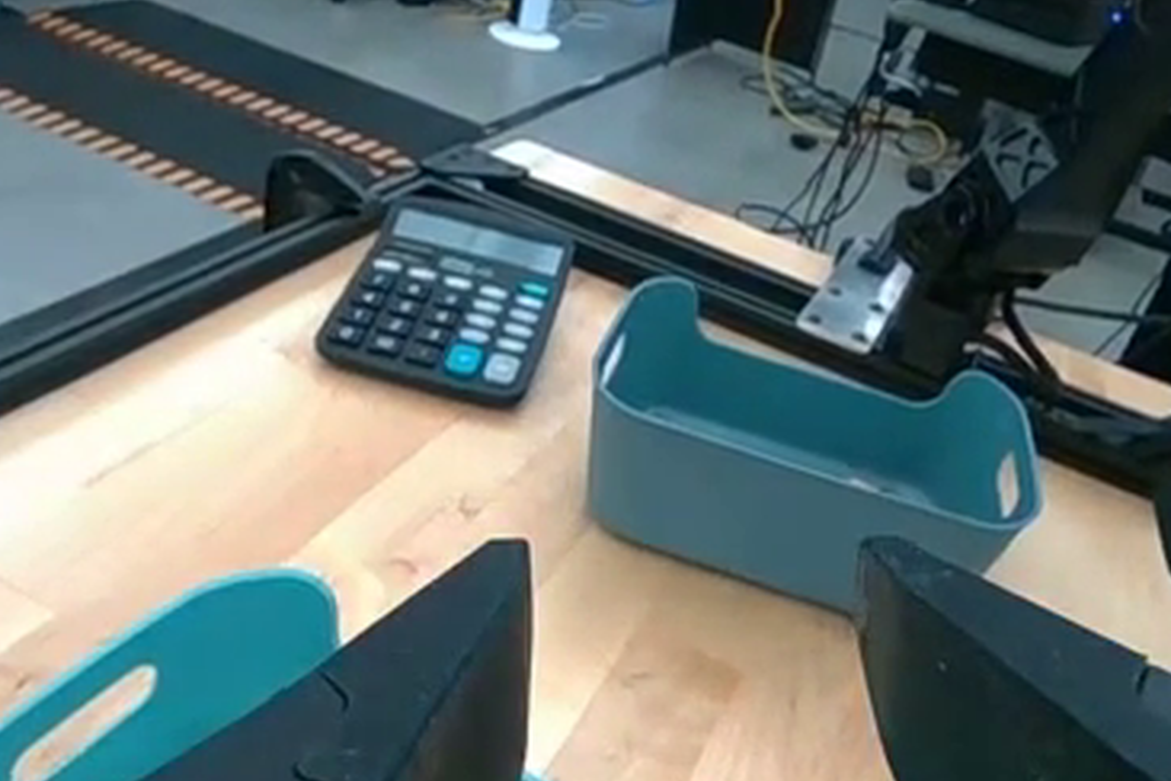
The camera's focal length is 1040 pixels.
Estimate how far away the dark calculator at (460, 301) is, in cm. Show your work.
Actual span: about 11.6 cm
Opposite edges: (357, 272), (547, 326)
Span in the image = sqrt((547 - 357)^2 + (326 - 272)^2) = 198 px
Distance = focal length * actual span / span in the image = 1040 * 11.6 / 198 = 60.9 cm
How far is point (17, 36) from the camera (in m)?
3.119
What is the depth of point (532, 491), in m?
0.510
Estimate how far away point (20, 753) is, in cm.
26.9
